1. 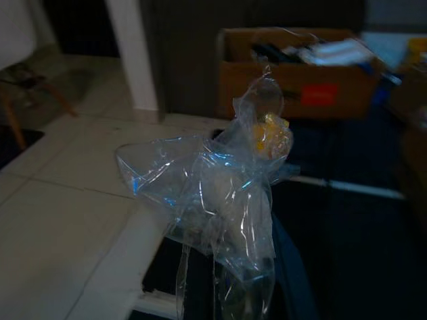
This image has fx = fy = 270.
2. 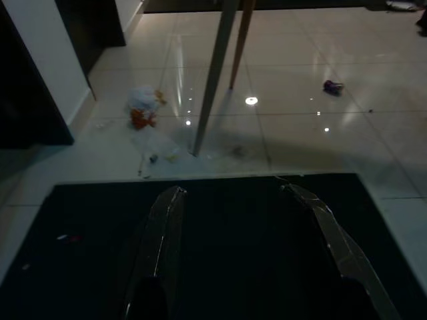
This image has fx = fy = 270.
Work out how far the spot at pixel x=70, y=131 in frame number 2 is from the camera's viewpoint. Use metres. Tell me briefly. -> Somewhere near 1.15 m.
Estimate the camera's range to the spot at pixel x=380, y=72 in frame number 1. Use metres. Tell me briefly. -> Looks like 0.71 m.
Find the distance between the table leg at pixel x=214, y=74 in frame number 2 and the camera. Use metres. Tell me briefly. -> Estimated at 0.91 m.
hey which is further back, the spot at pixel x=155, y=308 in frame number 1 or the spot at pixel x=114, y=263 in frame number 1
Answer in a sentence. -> The spot at pixel x=114, y=263 in frame number 1 lies farther out.
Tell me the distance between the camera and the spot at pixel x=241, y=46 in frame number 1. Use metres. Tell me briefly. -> Estimated at 0.97 m.
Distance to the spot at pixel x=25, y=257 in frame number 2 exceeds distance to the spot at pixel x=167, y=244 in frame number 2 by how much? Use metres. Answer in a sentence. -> The spot at pixel x=25, y=257 in frame number 2 is 0.78 m farther back.
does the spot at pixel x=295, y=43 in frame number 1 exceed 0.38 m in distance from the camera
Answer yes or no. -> yes
